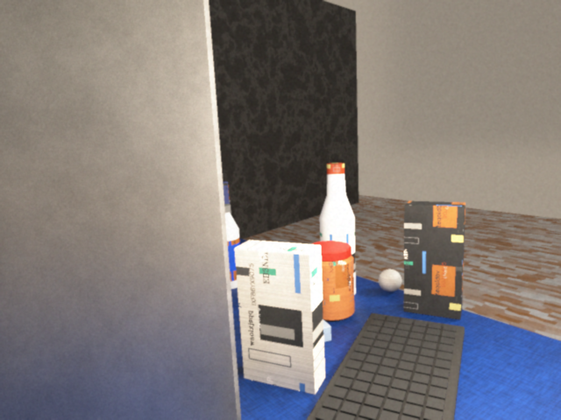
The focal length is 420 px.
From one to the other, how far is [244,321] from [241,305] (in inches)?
0.77

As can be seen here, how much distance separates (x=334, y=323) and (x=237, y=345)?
0.498ft

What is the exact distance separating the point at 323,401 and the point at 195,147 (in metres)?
0.294

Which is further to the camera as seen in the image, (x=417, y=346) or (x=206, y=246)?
(x=417, y=346)

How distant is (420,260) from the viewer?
63.1 centimetres

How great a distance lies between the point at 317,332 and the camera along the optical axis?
46.6cm

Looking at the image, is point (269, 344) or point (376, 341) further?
point (376, 341)

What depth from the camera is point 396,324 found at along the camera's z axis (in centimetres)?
58.4

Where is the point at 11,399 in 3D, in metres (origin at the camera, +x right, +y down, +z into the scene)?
(-0.210, 0.148, 0.326)

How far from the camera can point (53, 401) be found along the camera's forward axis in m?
0.332

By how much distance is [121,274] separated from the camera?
0.323 metres

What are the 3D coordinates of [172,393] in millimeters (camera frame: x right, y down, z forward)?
(-90, 153, 347)

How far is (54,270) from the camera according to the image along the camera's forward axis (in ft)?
1.031

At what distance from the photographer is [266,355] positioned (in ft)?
1.583

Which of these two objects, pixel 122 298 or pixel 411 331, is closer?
pixel 122 298

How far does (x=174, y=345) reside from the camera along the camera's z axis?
34.0 cm

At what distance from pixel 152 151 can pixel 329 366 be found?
0.354m
